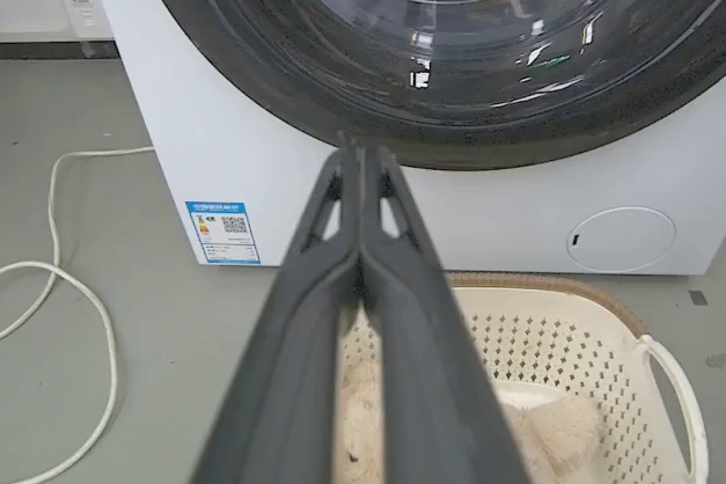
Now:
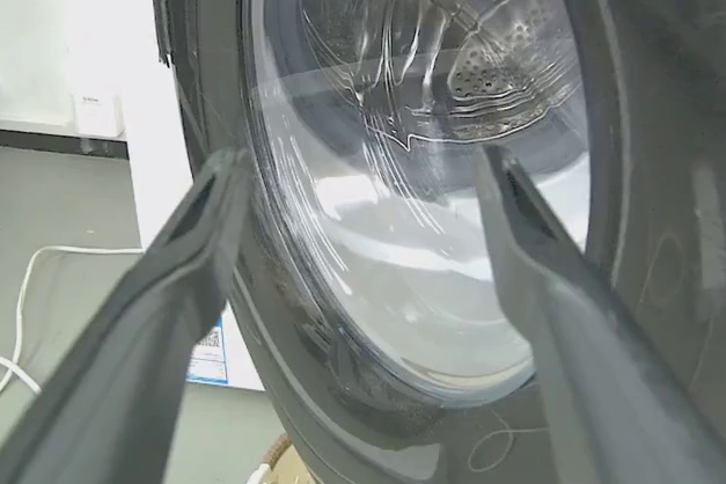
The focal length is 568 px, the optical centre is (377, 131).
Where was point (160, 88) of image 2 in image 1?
out of view
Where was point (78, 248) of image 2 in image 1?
[98, 152]
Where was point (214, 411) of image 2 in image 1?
[252, 290]
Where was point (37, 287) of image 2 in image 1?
[64, 194]
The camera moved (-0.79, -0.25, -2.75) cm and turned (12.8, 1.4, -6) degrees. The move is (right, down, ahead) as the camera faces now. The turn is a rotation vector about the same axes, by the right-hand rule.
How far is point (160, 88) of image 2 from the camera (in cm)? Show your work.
Match in image 1: out of view, so can't triangulate
Depth ≈ 50.5 cm
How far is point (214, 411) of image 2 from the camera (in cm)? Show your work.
Match in image 1: (252, 290)
Lens distortion: small
Corrected for the turn = (252, 290) rotated by (-12.8, -1.4, 6) degrees = (200, 423)
Disparity in x = 200 − 214 = -14 px
Pixels from centre = 200 − 377 = -177 px
Depth = (focal length × move right − pixels from centre × move ahead) ÷ disparity = (568 × (-0.79) − (-177) × (-2.75)) ÷ (-14) = (-448.72 − 486.75) ÷ (-14) = -935.47 ÷ (-14) = 66.8 cm
